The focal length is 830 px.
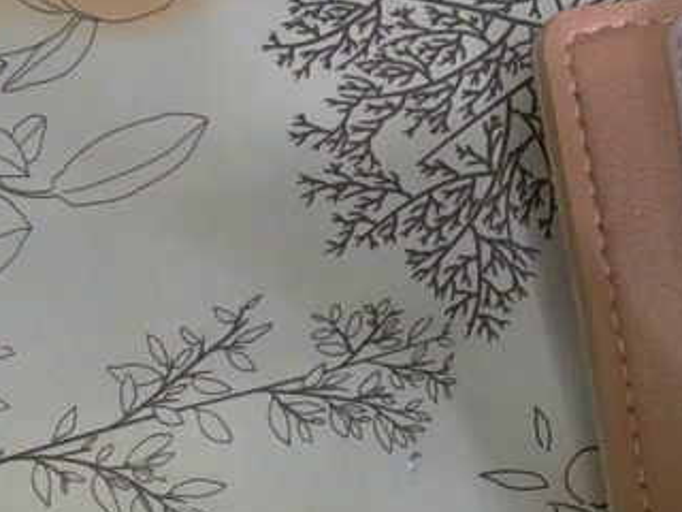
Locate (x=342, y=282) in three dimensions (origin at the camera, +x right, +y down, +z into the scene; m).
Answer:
(0.000, 0.003, 0.100)

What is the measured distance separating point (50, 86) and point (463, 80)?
51 mm

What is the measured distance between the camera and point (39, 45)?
105mm

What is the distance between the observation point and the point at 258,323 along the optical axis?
0.100m

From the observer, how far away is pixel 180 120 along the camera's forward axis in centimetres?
10.3

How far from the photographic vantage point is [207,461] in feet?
0.324

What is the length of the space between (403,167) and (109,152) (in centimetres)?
3.6

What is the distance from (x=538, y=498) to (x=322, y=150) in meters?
0.049

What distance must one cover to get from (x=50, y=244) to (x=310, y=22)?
0.042m

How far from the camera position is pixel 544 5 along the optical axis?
10.3 cm

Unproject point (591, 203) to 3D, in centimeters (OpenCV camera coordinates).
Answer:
(2.9, -0.6, 9.4)

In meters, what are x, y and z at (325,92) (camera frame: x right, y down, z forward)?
(-0.002, -0.020, 0.103)

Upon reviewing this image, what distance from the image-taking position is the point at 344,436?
9.8 centimetres

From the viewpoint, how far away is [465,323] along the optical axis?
0.099 metres

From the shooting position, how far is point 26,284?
0.102m

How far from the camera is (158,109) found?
0.340ft

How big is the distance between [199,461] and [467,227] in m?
0.043
